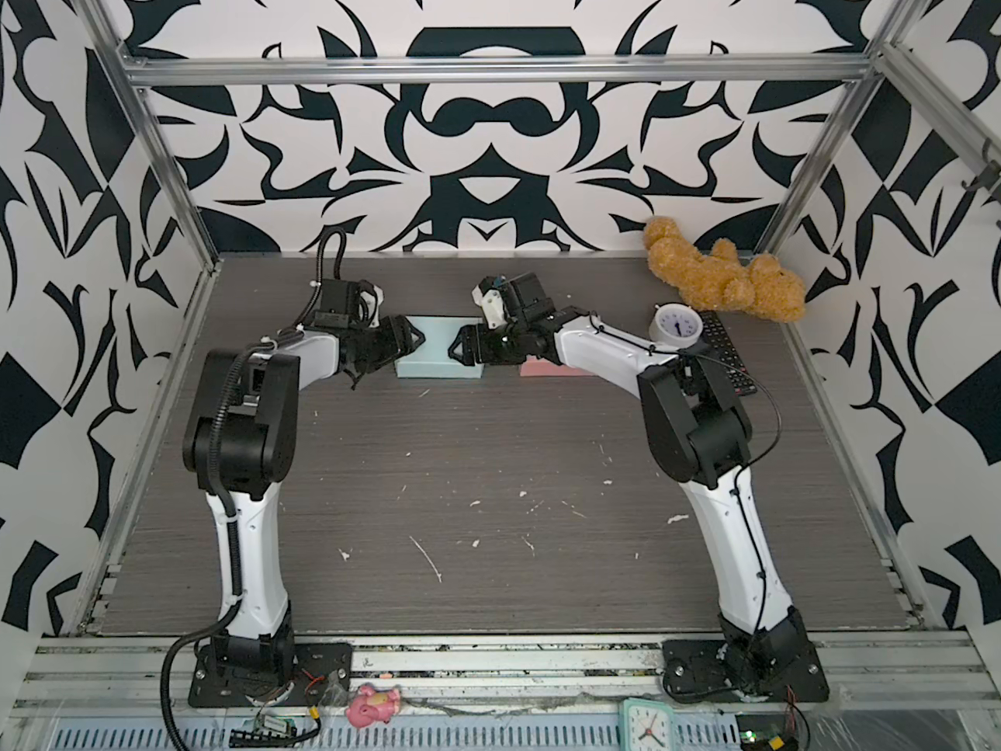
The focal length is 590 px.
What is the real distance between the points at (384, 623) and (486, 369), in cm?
43.1
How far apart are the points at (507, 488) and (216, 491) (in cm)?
46.9
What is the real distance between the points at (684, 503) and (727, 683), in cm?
26.9
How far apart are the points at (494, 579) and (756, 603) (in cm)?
34.0
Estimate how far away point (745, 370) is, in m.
1.056
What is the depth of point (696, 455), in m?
0.606
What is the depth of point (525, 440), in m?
0.970
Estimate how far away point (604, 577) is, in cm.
84.4
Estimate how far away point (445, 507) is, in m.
0.901
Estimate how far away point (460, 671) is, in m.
0.769
